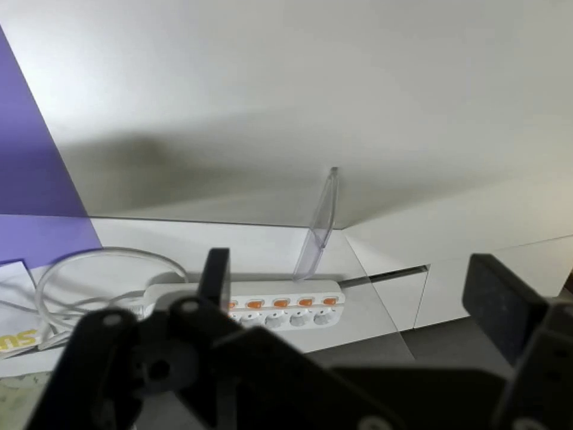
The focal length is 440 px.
What distance is the strip near <278, 310> from the camera at?
(1) 2227 mm
(2) 679 mm
(3) 1229 mm
(4) 375 mm
2
When you look at this picture and think about how far things are from the camera, which would you say is nearer, the table near <302, 72> or the surface at <67, 22>?
(1) the surface at <67, 22>
(2) the table near <302, 72>
1
What distance separates the surface at <67, 22> from the surface at <329, 174>?
(1) 2519 mm
(2) 356 mm
(3) 683 mm
(4) 1312 mm
2
Please tell me whether the surface at <192, 55> or the surface at <329, 174> is farther from the camera.
(1) the surface at <329, 174>
(2) the surface at <192, 55>
1
distance from camera to the surface at <397, 92>?
(1) 564 mm
(2) 372 mm
1
Estimate the real-world distance between the strip near <278, 310> and the table near <302, 72>.
(1) 357 mm
(2) 658 mm
1
Depth estimate for the surface at <22, 74>, please.
(1) 1412 mm
(2) 778 mm
(3) 429 mm
3
Looking at this photo, what's the depth of the surface at <237, 298>?
(1) 2477 mm
(2) 324 mm
(3) 1258 mm
(4) 639 mm
4
